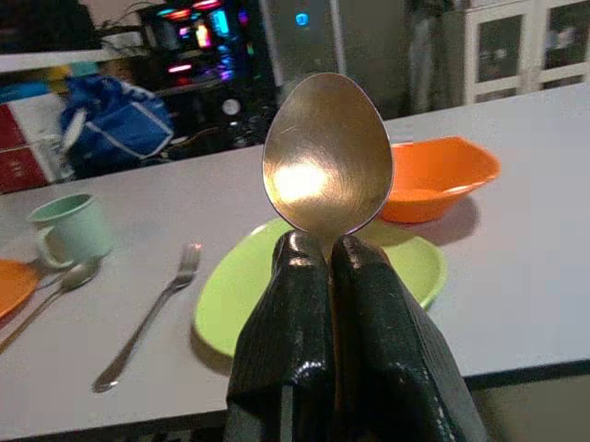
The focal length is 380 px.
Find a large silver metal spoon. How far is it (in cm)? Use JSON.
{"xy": [326, 152], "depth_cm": 12.4}
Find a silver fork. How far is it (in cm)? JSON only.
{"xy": [152, 313], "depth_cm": 37.0}
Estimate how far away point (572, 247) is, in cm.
34.2
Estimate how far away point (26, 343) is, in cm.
37.3
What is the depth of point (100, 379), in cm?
30.7
